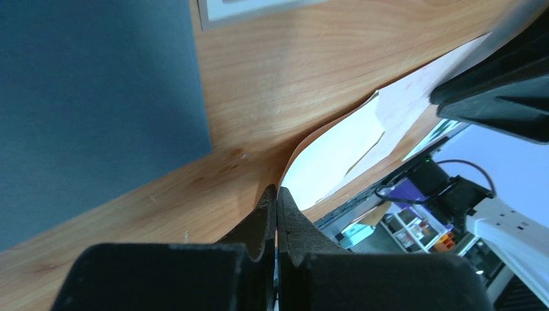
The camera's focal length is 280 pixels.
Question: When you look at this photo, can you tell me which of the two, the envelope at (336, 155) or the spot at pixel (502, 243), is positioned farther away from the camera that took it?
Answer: the spot at pixel (502, 243)

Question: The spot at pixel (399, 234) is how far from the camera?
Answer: 4317mm

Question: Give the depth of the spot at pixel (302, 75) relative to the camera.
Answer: 98mm

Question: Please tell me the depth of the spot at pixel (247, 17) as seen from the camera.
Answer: 66mm

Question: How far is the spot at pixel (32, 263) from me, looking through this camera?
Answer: 91mm

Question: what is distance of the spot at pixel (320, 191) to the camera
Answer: 238mm

